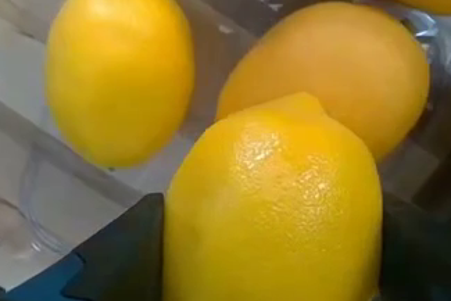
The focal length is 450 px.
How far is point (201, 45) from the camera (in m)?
0.184
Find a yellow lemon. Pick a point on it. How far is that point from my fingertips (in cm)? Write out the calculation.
Where the fingertips would meet: pixel (279, 214), depth ~ 10.9 cm
Yellow lemon: pixel (121, 47), depth ~ 14.1 cm
Forward = object depth - fingertip depth = 14.1 - 10.9 = 3.2 cm
Right of the fingertips ~ -4.6 cm
Down from the fingertips ~ -4.7 cm
Distance = sqrt(forward**2 + right**2 + down**2) = sqrt(3.2**2 + (-4.6)**2 + (-4.7)**2) = 7.3 cm
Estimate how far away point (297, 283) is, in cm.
8.4
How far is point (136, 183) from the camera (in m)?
0.208
